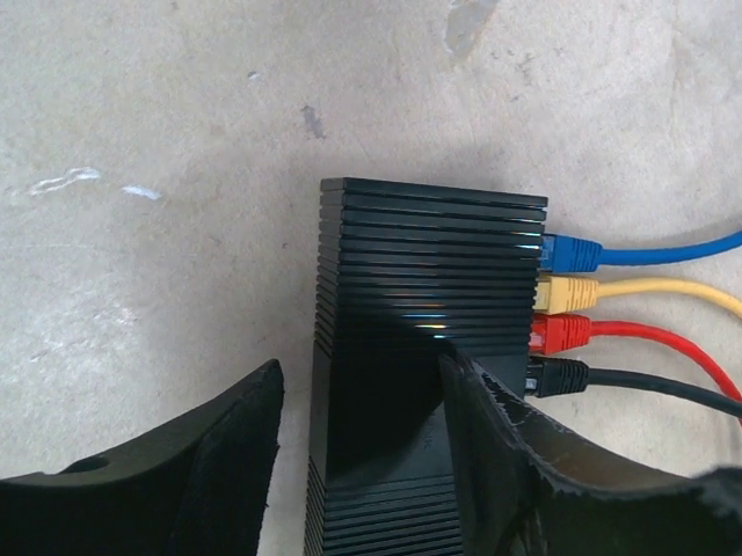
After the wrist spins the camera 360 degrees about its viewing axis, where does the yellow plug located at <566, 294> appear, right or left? right
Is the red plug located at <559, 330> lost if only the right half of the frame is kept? no
